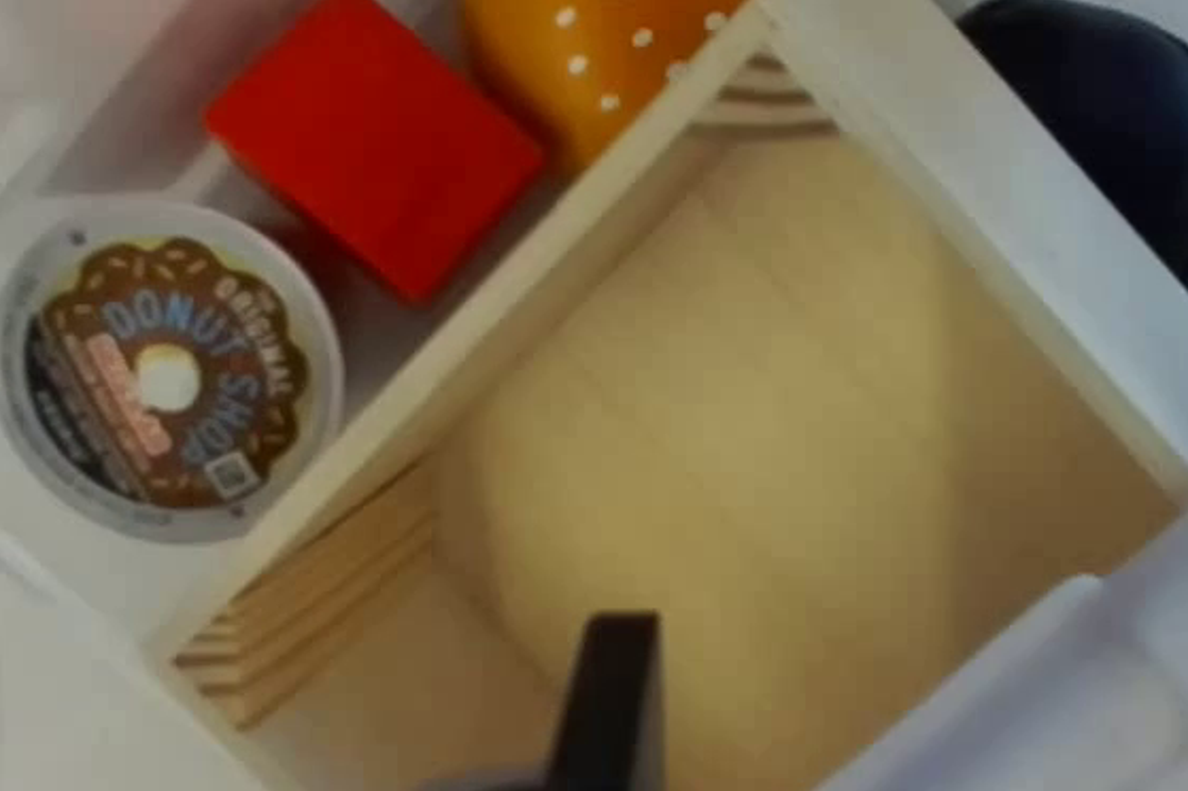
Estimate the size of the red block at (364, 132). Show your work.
Actual size ≈ 3.9 cm
Opposite edges: (270, 50), (483, 235)
Size in pixels = √((483 − 270)² + (235 − 50)²) = 282 px
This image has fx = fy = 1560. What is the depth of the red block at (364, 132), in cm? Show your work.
Depth = focal length × actual size ÷ size in pixels = 1560 × 3.9 ÷ 282 = 21.6 cm
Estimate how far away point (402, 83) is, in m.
0.23
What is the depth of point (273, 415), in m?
0.22
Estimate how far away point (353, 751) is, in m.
0.22
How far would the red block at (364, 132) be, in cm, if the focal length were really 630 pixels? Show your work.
Depth = focal length × actual size ÷ size in pixels = 630 × 3.9 ÷ 282 = 8.7 cm
